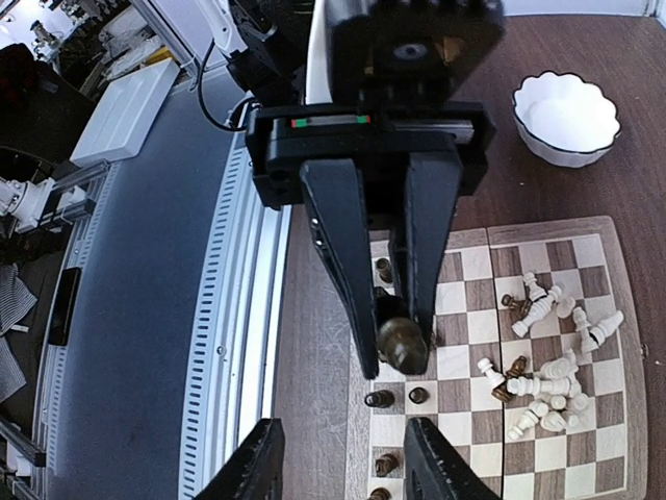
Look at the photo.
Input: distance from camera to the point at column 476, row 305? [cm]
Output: In camera coordinates, the point at column 476, row 305 has a depth of 31.0 cm.
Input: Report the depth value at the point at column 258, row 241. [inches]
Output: From where the picture was taken, the point at column 258, row 241 is about 17.8 in away.
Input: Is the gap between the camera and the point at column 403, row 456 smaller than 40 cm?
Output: yep
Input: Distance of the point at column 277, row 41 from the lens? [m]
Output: The distance between the lens and the point at column 277, row 41 is 0.202 m.
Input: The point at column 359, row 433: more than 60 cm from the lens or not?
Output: nope
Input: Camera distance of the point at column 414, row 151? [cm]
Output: In this image, the depth of the point at column 414, row 151 is roughly 12.2 cm.
